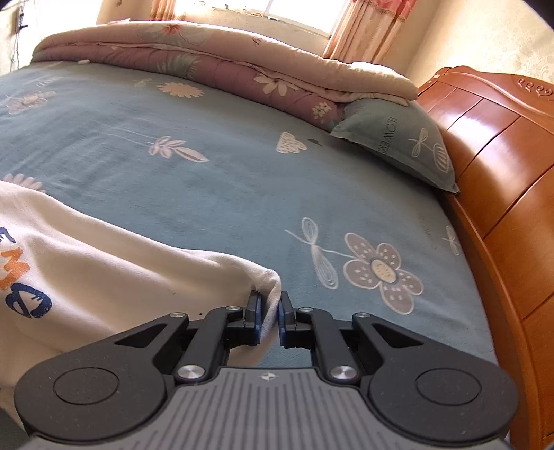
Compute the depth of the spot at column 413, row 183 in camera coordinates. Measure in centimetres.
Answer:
71.4
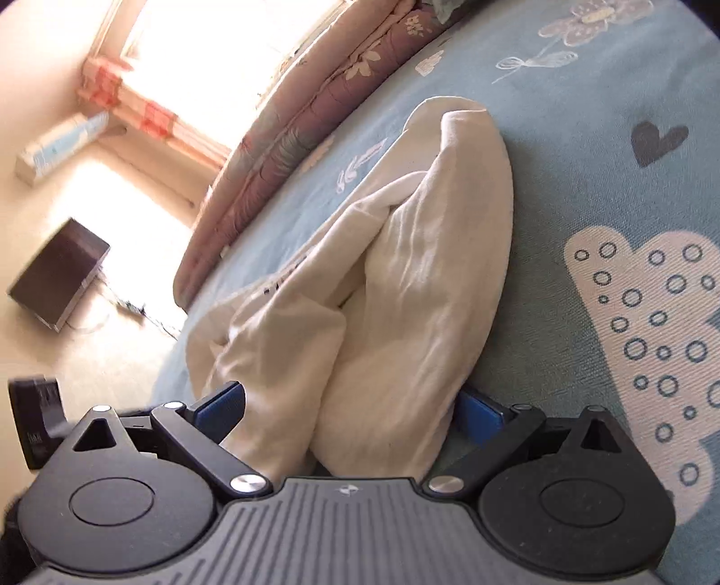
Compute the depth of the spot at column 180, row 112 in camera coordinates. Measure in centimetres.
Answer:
209.8
